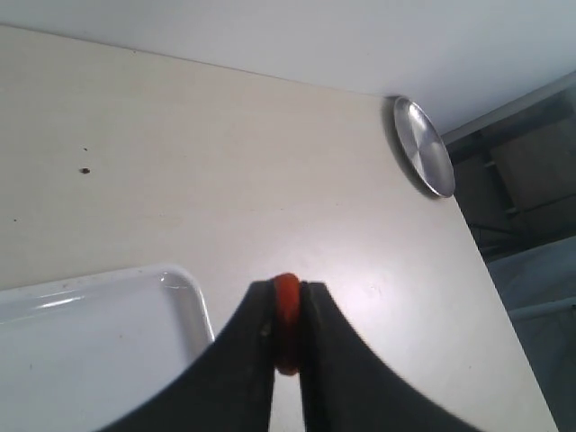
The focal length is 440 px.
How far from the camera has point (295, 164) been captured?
1.626 feet

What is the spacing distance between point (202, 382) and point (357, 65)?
0.58 meters

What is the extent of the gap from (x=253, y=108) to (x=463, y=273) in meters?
0.47

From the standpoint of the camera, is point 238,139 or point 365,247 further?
point 365,247

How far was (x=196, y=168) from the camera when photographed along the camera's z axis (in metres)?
0.38

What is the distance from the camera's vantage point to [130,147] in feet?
1.12

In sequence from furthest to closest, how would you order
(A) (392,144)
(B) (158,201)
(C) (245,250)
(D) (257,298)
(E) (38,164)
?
(A) (392,144)
(C) (245,250)
(B) (158,201)
(E) (38,164)
(D) (257,298)

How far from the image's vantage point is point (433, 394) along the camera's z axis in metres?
0.52

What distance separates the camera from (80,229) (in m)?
0.29

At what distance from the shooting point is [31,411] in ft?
0.75

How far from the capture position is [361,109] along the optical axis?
2.262 ft

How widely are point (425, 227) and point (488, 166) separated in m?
3.25

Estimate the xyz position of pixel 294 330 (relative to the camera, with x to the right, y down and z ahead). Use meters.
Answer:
(0.002, 0.031, 0.101)

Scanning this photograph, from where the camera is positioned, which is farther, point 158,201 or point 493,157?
point 493,157

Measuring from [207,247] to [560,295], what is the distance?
1963 mm

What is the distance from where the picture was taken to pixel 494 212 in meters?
3.47

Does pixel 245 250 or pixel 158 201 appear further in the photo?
pixel 245 250

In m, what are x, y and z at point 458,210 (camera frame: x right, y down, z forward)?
(0.324, 0.027, 0.840)

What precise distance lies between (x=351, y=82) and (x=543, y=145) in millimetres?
3268

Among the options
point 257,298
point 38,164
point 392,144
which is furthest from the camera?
point 392,144

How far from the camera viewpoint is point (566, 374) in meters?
1.73

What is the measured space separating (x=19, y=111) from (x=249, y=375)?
285 millimetres

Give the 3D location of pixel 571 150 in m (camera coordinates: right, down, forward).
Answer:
(2.060, -0.326, 3.230)
